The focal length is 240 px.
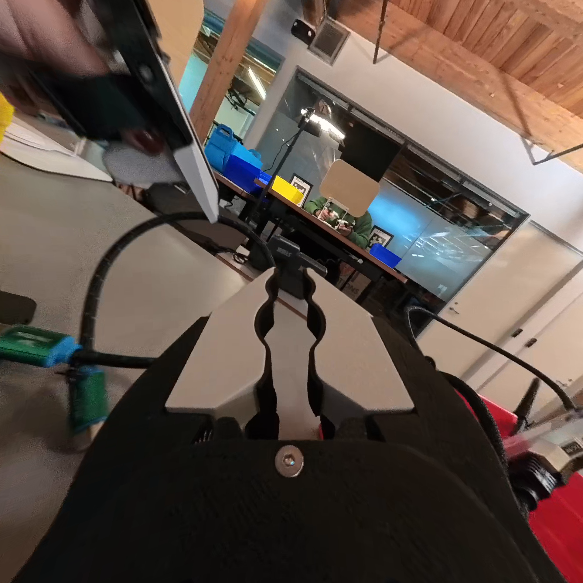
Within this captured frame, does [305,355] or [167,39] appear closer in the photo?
[305,355]

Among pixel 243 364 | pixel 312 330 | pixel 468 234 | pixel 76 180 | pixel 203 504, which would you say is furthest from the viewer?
pixel 468 234

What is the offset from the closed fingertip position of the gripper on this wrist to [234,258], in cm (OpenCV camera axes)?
(-11.6, -5.4, 34.9)

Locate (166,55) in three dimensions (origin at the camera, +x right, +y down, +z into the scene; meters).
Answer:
(-0.216, -0.407, 0.421)

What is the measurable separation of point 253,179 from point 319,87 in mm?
2792

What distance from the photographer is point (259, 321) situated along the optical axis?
0.096 meters

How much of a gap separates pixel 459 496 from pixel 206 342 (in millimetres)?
75

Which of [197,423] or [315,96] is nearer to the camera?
[197,423]

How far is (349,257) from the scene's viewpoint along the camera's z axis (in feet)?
5.406

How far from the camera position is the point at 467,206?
3377 millimetres

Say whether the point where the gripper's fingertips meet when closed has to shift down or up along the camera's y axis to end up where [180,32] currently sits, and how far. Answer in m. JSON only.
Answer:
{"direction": "up", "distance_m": 0.438}

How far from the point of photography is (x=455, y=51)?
9.586 feet

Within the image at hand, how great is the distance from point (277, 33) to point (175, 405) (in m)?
4.802

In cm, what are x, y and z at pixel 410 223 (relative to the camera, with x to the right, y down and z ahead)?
(174.0, -98.4, 356.2)

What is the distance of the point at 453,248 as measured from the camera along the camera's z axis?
3.526m

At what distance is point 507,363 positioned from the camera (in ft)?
11.949

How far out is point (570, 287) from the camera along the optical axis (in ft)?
10.728

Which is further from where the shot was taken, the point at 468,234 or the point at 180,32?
the point at 468,234

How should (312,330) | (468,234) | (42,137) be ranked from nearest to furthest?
(312,330), (42,137), (468,234)

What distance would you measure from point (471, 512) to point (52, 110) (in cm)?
23.7

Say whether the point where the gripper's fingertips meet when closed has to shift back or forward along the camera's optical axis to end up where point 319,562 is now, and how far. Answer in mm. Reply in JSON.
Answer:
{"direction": "back", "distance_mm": 115}

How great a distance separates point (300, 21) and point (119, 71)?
446.7 cm

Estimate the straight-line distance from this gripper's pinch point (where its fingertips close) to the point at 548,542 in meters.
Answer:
0.323

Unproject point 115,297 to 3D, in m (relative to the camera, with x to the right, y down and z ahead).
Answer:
(-0.162, 0.005, 0.225)

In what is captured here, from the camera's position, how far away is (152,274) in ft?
0.953

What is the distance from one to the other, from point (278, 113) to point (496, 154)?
299.2 cm

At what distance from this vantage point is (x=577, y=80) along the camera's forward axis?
2508 millimetres
